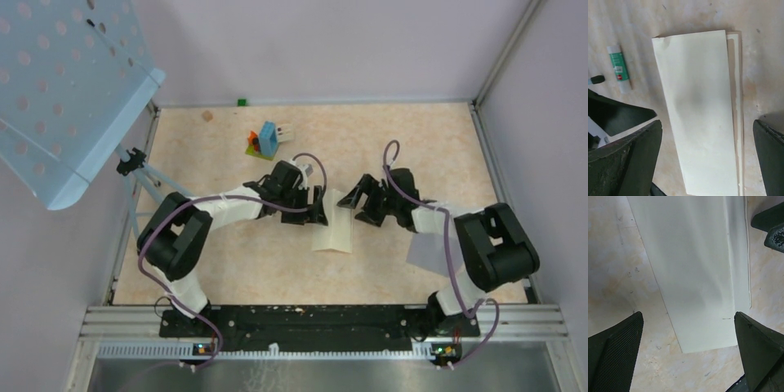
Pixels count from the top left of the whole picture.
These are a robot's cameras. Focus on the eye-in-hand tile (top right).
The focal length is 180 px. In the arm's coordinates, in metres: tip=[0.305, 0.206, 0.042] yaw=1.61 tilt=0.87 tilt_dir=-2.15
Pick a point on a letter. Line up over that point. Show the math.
Letter: pixel (698, 111)
Where the gripper would land: (727, 113)
Error right in the picture ≈ -0.031 m
Error up in the picture ≈ -0.007 m
Picture right, in the arm's axes = (cos(yaw), sin(yaw)) = (cos(1.61), sin(1.61)) = (-0.039, 0.999)
Picture up, in the arm's axes = (-sin(yaw), cos(yaw)) = (-0.999, -0.039)
Move = error right × picture right + error up × picture up = -0.031 × (-0.039, 0.999) + (-0.007) × (-0.999, -0.039) = (0.008, -0.031) m
Goal = tip + move = (0.305, 0.206) + (0.008, -0.031) = (0.313, 0.175) m
Length of the move = √(0.008² + (-0.031)²) = 0.032 m
Lined up before moving (within 0.02 m)? 0.032 ≥ 0.02, so no
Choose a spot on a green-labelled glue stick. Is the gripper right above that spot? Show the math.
Green-labelled glue stick: pixel (619, 73)
Where the gripper would land: (727, 113)
Error right in the picture ≈ -0.227 m
Error up in the picture ≈ -0.003 m
Picture right, in the arm's axes = (cos(yaw), sin(yaw)) = (cos(1.61), sin(1.61)) = (-0.039, 0.999)
Picture up, in the arm's axes = (-sin(yaw), cos(yaw)) = (-0.999, -0.039)
Move = error right × picture right + error up × picture up = -0.227 × (-0.039, 0.999) + (-0.003) × (-0.999, -0.039) = (0.012, -0.227) m
Goal = tip + move = (0.305, 0.206) + (0.012, -0.227) = (0.317, -0.021) m
Length of the move = √(0.012² + (-0.227)²) = 0.227 m
Lined up (within 0.02 m)? 0.227 ≥ 0.02, so no
